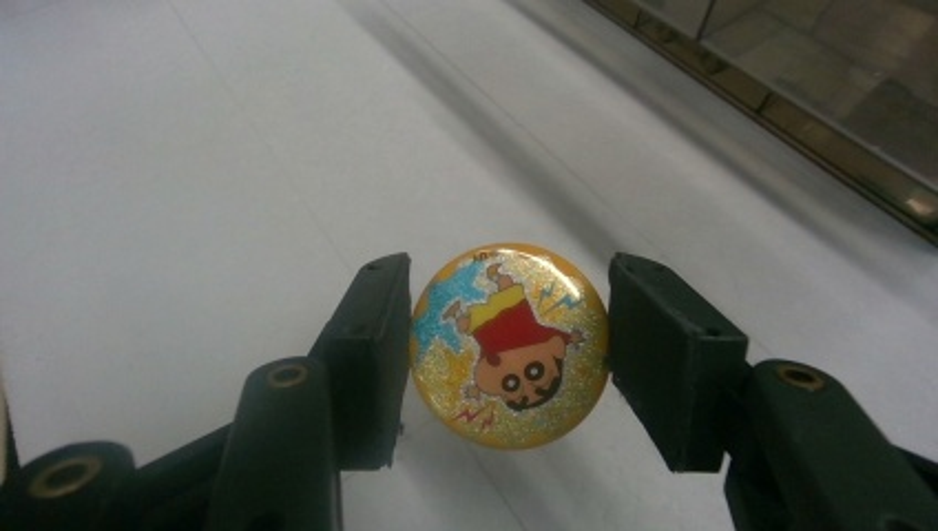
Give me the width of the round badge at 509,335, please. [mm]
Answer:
36
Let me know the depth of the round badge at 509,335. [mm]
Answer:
85
